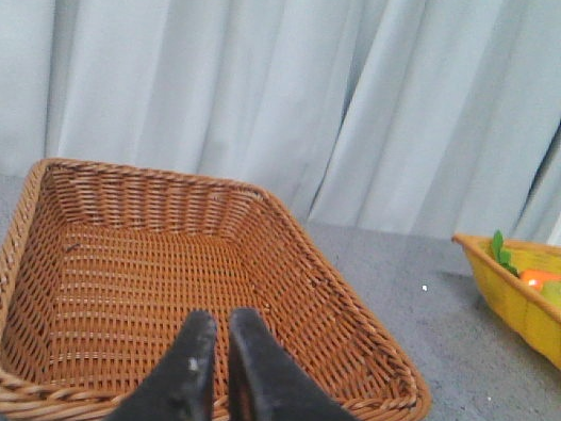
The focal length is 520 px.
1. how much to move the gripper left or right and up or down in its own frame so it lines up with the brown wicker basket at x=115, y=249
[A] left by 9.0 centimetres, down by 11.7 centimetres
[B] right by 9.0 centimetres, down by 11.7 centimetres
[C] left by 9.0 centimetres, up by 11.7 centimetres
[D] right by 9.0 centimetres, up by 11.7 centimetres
[A] left by 9.0 centimetres, down by 11.7 centimetres
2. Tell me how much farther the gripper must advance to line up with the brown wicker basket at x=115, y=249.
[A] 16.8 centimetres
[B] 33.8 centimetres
[B] 33.8 centimetres
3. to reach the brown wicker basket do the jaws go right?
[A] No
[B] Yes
[A] No
